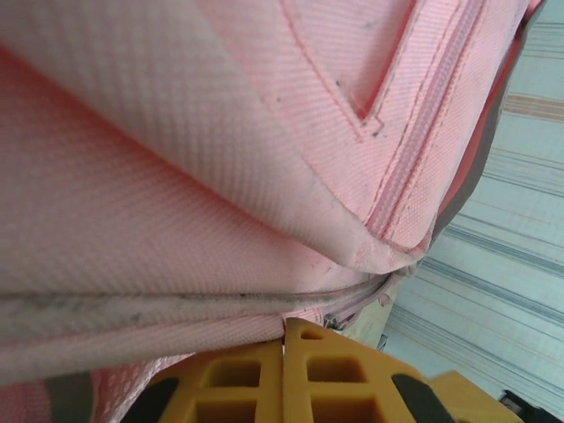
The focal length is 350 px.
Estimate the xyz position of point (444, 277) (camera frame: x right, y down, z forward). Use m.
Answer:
(0.301, 0.119, 0.625)

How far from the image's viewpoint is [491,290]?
0.583 metres

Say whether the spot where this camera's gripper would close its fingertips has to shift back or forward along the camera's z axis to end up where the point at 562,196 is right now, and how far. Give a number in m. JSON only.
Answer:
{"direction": "forward", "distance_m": 0.424}

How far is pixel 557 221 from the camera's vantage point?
523 millimetres

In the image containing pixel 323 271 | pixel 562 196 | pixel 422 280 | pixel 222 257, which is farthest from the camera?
pixel 422 280

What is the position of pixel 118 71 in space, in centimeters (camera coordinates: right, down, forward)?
(-1.7, -1.4, 3.5)

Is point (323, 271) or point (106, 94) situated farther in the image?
point (323, 271)

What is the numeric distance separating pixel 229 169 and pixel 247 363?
0.043m

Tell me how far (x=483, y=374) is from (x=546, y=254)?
0.237 meters

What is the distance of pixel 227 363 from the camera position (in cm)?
7.1

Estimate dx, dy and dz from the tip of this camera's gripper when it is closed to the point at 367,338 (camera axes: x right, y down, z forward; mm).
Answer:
(137, 164, 444)

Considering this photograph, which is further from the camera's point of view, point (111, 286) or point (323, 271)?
point (323, 271)

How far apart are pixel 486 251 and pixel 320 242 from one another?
0.618 m

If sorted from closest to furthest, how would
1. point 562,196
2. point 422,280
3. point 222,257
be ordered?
1. point 222,257
2. point 562,196
3. point 422,280

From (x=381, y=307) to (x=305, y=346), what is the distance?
1.639ft

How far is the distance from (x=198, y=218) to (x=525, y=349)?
2.269 feet

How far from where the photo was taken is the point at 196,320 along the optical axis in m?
0.061

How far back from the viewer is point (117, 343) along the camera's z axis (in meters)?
0.049

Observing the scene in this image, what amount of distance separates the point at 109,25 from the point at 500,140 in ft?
2.148

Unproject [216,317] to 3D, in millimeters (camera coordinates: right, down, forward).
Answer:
(-12, 19, 63)

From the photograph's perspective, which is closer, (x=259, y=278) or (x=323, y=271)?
(x=259, y=278)

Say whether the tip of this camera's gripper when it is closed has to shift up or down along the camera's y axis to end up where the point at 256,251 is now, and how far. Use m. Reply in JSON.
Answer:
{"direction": "up", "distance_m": 0.027}

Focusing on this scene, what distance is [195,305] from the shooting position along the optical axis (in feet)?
0.195

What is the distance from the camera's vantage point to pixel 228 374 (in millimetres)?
71

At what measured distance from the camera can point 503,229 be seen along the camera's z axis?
22.27 inches

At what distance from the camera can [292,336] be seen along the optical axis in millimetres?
78

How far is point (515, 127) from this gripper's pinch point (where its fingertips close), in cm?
61.1
